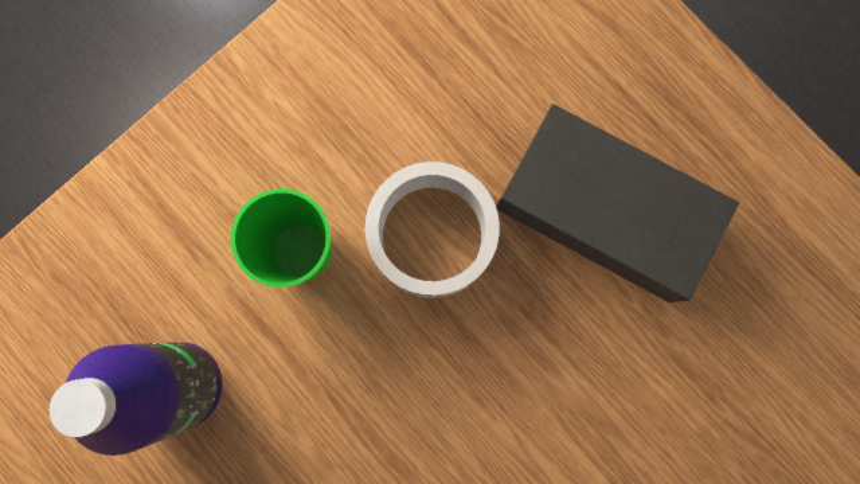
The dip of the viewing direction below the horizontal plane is 83 deg.
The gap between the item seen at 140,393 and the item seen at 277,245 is 7 centimetres.
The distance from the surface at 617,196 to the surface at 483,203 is 10 centimetres.
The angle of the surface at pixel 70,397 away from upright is 90 deg.
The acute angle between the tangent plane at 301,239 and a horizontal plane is 0 deg.
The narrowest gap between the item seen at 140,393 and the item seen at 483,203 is 14 centimetres.
